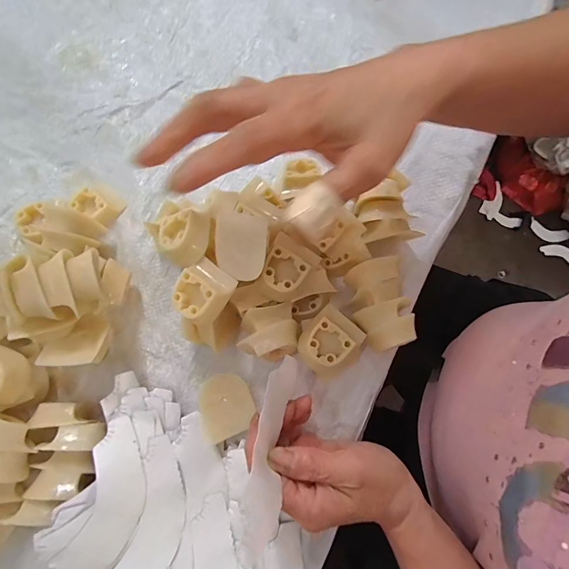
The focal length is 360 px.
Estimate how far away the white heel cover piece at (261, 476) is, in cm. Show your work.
Edges: (292, 356), (249, 567)
Actual size ≈ 12.6 cm
Size in pixels = √((292 − 249)² + (567 − 356)²) = 215 px
Distance from the camera = focal length × actual size ÷ size in pixels = 360 × 12.6 ÷ 215 = 21.1 cm
